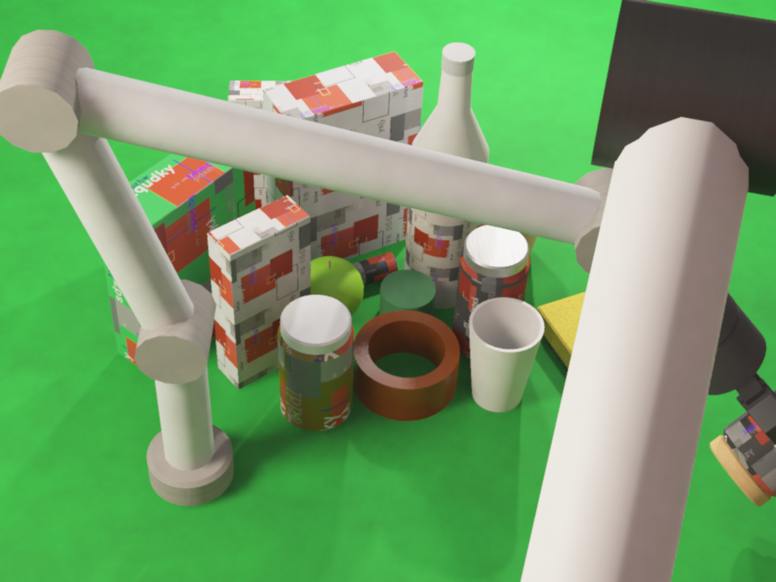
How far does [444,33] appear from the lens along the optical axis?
5.866 feet

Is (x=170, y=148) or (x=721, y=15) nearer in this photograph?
(x=721, y=15)

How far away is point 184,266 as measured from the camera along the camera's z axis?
4.214 ft

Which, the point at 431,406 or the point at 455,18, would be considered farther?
the point at 455,18

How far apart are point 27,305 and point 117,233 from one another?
0.432m

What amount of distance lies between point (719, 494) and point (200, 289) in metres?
0.526

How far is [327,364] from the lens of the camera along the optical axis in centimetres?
123.5

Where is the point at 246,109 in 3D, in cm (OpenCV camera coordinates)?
(-10.2, -13.1, 97.8)

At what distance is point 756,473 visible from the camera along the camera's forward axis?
1.173m

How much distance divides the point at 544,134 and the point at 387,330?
0.418 metres

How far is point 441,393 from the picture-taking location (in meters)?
1.311

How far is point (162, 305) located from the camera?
3.531 ft

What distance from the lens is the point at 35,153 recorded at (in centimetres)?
158.5

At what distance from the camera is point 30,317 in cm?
140.0

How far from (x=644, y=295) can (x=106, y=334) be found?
92.3cm

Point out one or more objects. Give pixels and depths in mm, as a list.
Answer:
- battery (376, 267): 1437 mm
- jar (748, 458): 1175 mm

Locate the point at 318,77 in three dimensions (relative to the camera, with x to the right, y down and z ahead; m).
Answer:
(-0.070, -0.215, 1.355)
